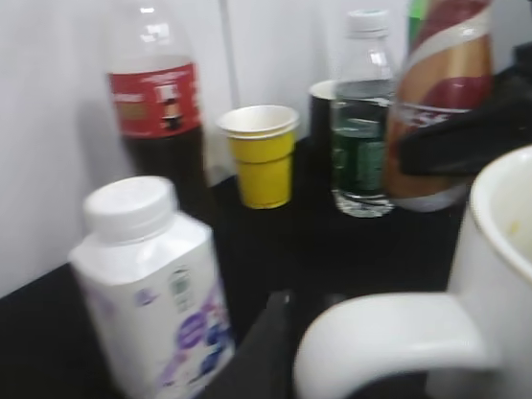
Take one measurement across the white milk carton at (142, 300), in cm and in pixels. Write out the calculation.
Real span: about 7.0 cm
Endpoints: (92, 320), (219, 272)
Span in pixels = sqrt((219 - 92)^2 + (320 - 272)^2) = 136 px
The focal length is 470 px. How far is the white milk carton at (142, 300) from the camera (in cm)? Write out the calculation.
Depth = focal length * real span / span in pixels = 470 * 7.0 / 136 = 24.2 cm
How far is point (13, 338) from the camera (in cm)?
31.7
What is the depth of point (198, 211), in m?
0.374
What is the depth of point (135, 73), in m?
0.310
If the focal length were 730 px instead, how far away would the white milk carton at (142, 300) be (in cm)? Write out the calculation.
Depth = focal length * real span / span in pixels = 730 * 7.0 / 136 = 37.6 cm
